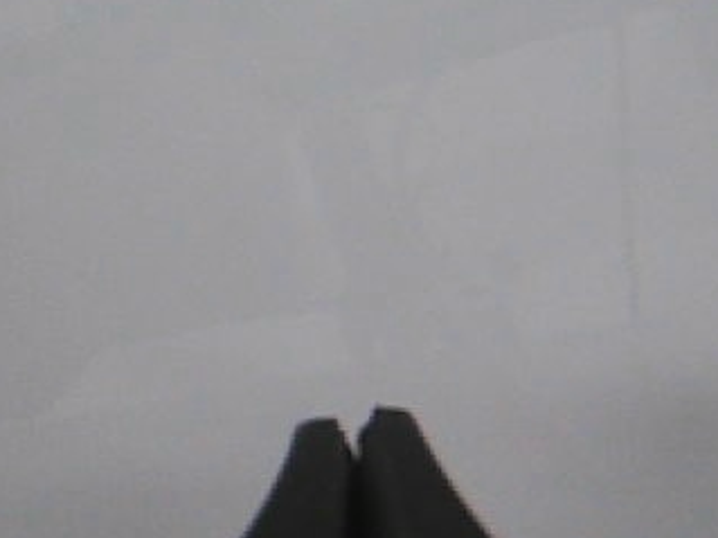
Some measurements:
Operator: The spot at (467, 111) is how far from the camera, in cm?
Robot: ~28.6 centimetres
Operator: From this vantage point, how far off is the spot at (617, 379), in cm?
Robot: ~31.0 centimetres
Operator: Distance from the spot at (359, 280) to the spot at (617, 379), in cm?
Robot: ~7.7 centimetres
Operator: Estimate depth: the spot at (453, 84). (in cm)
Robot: ~28.3 centimetres
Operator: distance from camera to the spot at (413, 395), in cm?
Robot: ~33.1 centimetres
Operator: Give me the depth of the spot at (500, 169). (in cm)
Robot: ~29.0 centimetres
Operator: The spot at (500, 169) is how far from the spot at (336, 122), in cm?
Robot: ~4.6 centimetres
